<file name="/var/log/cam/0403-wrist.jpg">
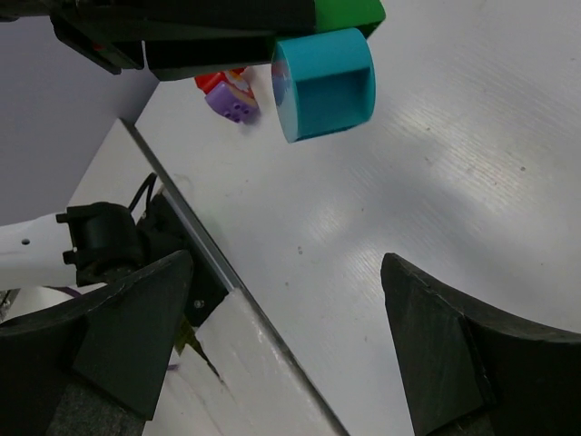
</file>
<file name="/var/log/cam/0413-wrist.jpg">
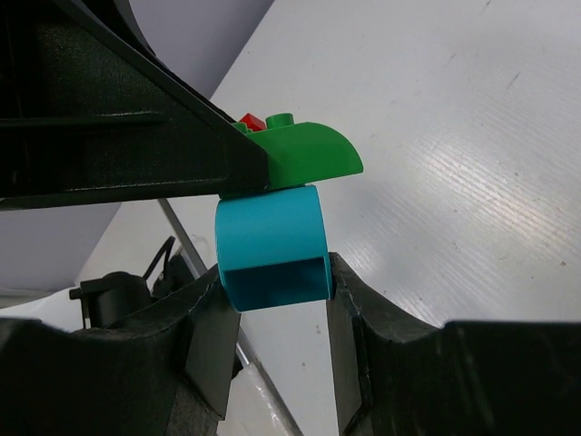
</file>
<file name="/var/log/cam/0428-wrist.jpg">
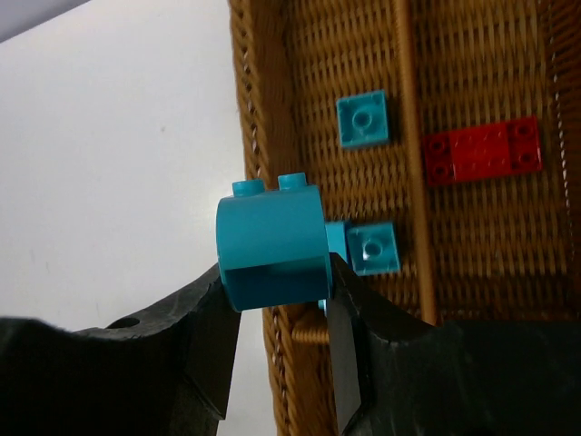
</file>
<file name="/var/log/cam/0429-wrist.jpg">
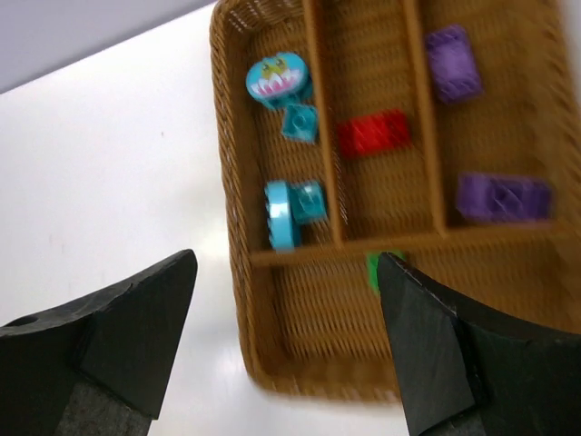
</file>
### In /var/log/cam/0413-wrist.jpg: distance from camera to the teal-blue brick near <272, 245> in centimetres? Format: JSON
{"estimate_cm": 10.9}

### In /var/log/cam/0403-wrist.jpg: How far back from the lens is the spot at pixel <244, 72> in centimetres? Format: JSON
{"estimate_cm": 47.4}

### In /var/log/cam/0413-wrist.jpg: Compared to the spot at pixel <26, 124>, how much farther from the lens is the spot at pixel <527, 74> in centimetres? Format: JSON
{"estimate_cm": 20.0}

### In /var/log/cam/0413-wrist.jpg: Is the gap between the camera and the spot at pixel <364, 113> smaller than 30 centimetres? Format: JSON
{"estimate": false}

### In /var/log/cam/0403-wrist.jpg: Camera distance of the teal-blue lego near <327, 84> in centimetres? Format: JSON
{"estimate_cm": 13.4}

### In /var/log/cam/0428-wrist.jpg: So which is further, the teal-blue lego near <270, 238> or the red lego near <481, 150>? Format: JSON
{"estimate": "red lego"}

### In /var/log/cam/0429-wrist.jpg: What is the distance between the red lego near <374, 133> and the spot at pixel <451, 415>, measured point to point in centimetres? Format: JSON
{"estimate_cm": 28.2}

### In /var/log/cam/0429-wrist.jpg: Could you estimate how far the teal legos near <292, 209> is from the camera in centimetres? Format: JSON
{"estimate_cm": 35.1}

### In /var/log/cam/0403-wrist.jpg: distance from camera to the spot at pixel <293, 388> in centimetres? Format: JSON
{"estimate_cm": 37.4}

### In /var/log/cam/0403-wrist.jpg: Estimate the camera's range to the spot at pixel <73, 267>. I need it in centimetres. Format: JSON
{"estimate_cm": 34.8}

